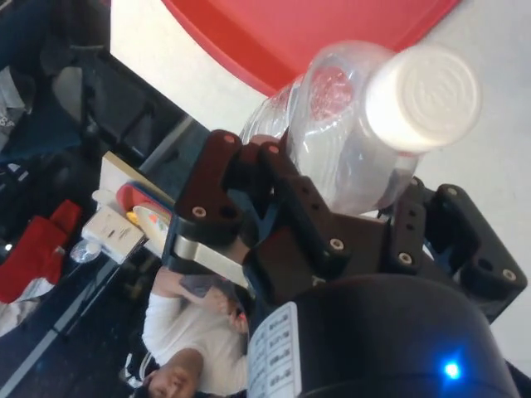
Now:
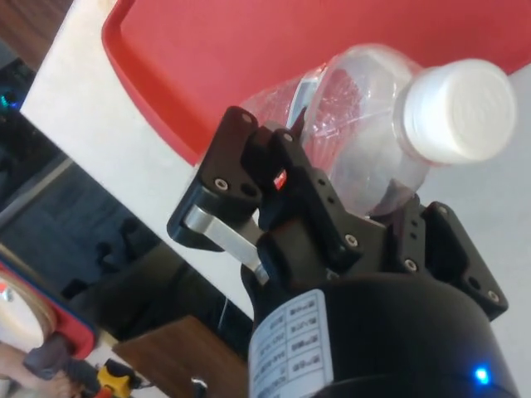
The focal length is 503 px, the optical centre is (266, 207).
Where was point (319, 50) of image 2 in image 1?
out of view
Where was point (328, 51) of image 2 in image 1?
out of view
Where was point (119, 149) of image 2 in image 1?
[194, 78]
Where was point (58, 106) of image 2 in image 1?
[136, 42]
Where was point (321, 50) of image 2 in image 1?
out of view
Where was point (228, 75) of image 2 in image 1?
out of view
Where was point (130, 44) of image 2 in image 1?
out of view
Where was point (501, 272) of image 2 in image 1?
out of view
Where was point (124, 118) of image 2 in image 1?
[188, 45]
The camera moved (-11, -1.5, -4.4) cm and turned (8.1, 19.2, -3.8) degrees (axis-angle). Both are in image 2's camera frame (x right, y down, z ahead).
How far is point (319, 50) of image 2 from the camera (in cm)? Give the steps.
In image 1: out of view, so can't triangulate
Estimated depth ≈ 43.8 cm
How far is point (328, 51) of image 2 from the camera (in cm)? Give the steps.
In image 1: out of view, so can't triangulate
Estimated depth ≈ 43.4 cm
